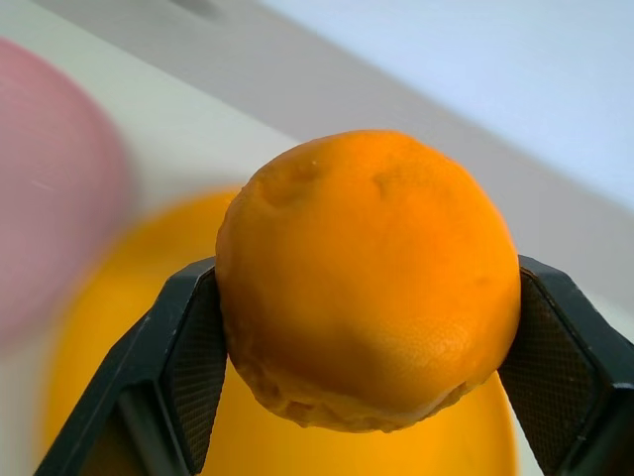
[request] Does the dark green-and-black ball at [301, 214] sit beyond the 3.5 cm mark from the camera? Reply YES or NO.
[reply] I can't tell, because I don't see any dark green-and-black ball.
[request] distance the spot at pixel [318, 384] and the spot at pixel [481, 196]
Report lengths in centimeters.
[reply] About 4.7 cm apart.
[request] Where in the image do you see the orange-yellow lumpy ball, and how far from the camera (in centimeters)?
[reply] [367, 289], 6.4 cm
